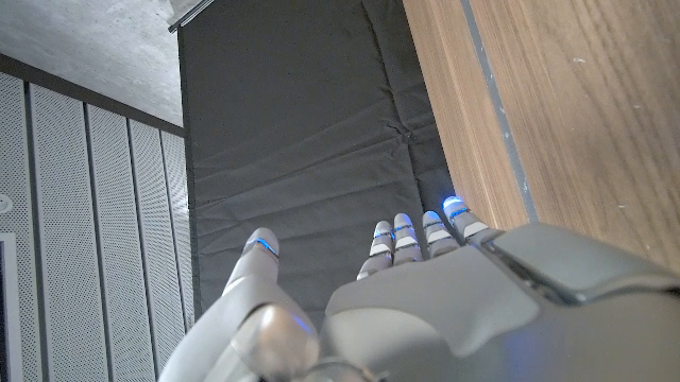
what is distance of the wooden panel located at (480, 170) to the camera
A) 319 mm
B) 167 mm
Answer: A)
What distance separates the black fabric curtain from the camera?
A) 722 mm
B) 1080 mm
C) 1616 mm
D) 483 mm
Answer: A)
